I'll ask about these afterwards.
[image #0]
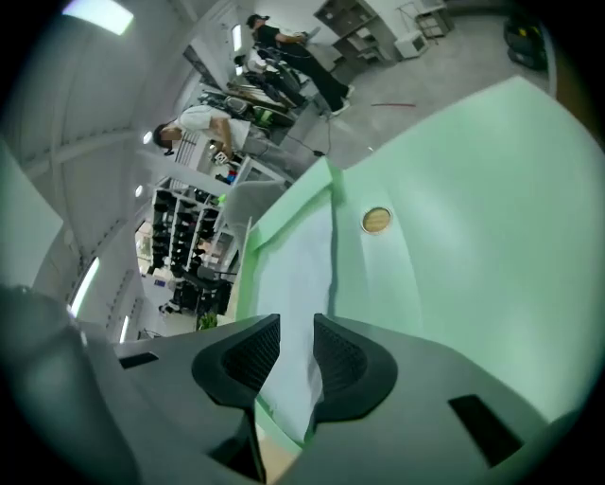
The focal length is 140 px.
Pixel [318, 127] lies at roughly 187cm from the camera.
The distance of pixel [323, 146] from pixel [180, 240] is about 283cm.
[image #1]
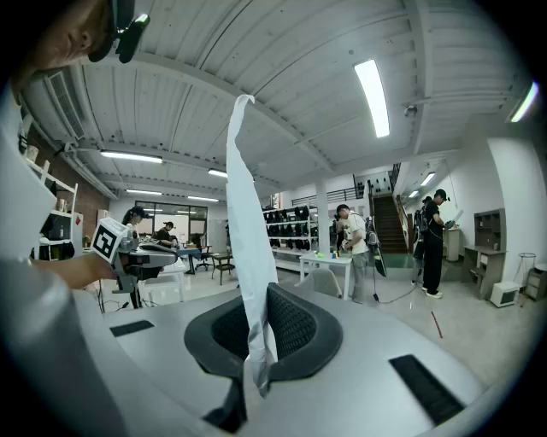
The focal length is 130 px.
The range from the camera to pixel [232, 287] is 258cm.
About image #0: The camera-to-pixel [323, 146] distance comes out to 161cm.
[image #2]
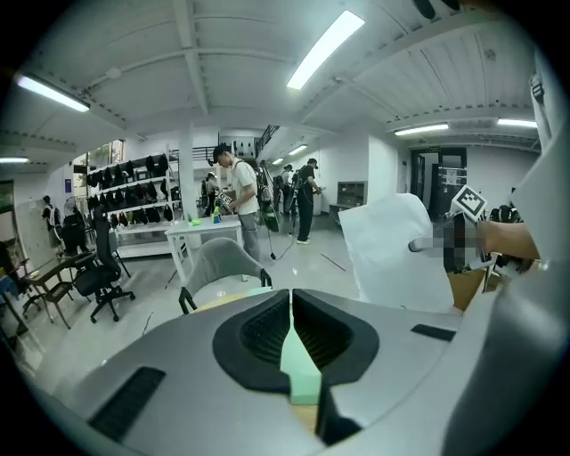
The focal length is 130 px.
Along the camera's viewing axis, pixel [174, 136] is 375cm out.
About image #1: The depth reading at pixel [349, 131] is 181cm.
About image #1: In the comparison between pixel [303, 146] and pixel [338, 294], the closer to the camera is pixel [338, 294].
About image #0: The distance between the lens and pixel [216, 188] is 223cm.
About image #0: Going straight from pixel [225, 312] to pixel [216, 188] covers 204cm.
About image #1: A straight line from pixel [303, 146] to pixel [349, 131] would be 86cm long.
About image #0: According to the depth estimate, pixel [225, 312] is 165cm from the camera.
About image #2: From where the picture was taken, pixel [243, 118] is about 221cm away.
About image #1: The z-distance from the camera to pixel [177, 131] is 166cm.
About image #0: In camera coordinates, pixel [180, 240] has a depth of 218cm.
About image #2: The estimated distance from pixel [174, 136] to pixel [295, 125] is 488cm.
